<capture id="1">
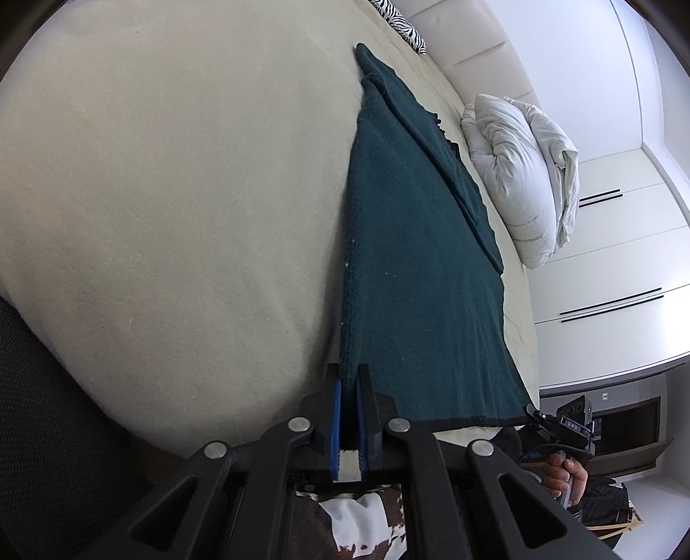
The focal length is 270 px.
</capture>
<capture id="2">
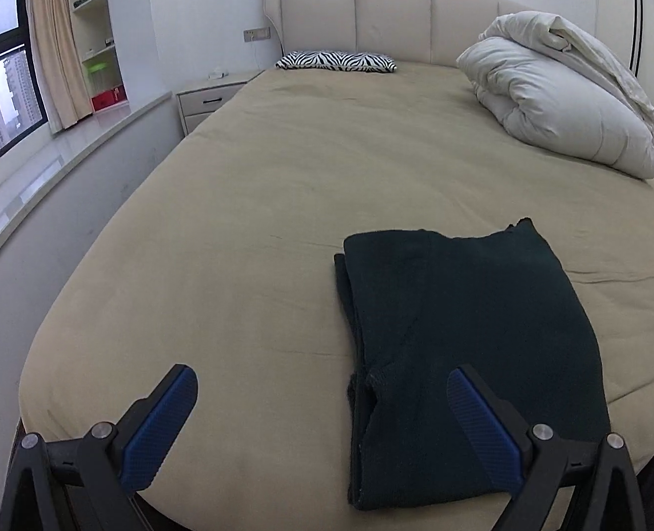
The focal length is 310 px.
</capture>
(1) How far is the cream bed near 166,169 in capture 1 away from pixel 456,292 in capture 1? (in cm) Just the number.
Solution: 27.8
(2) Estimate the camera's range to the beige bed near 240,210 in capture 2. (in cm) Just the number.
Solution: 35.9
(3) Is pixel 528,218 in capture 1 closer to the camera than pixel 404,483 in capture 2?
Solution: no
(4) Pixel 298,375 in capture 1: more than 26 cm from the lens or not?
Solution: no
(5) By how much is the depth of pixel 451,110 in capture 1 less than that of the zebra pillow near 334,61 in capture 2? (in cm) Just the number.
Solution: 31.3
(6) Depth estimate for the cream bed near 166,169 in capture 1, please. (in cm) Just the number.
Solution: 8.7
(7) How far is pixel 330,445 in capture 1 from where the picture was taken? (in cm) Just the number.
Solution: 7.0
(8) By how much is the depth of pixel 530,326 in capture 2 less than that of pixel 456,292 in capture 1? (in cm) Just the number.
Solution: 7.5
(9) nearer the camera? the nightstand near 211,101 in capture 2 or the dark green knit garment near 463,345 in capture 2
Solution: dark green knit garment
